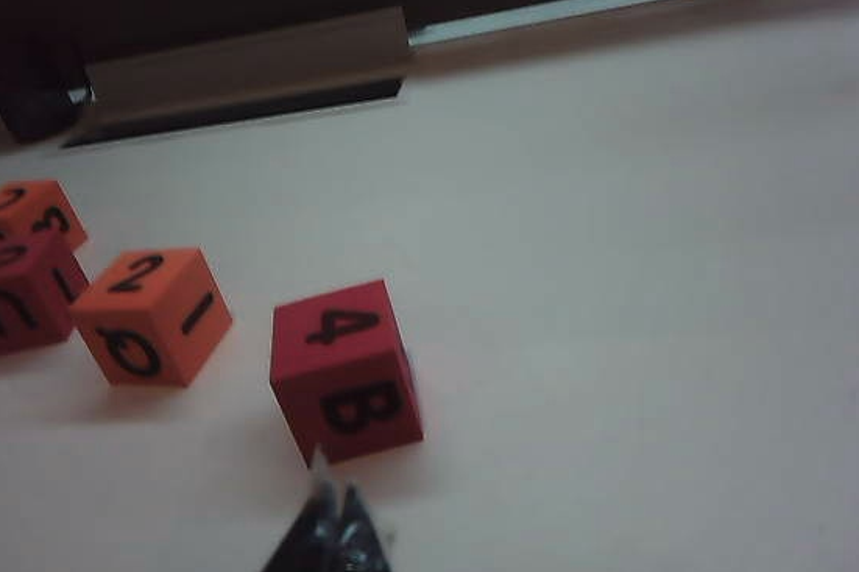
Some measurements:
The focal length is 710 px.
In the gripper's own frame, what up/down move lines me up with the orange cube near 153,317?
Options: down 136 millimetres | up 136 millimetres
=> down 136 millimetres
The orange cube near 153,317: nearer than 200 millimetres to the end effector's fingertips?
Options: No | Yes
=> No
